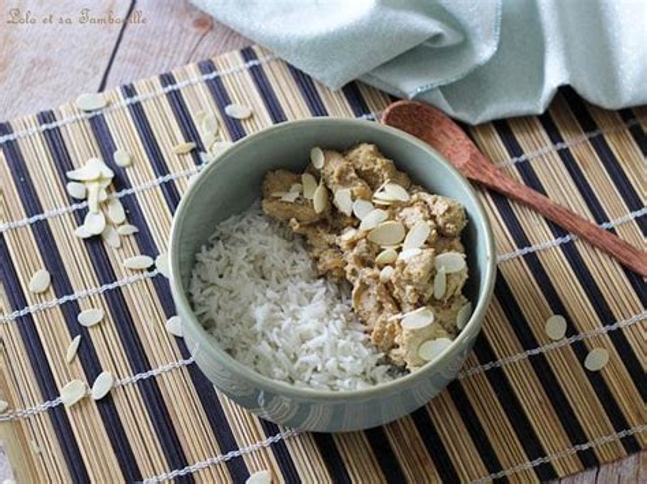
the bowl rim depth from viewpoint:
72 cm.
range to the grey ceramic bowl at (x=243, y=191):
80 cm.
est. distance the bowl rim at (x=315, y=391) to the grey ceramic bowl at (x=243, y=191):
13 cm.
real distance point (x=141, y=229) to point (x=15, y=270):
6 cm.
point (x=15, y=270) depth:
81 cm.
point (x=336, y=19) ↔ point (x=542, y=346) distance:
20 cm.
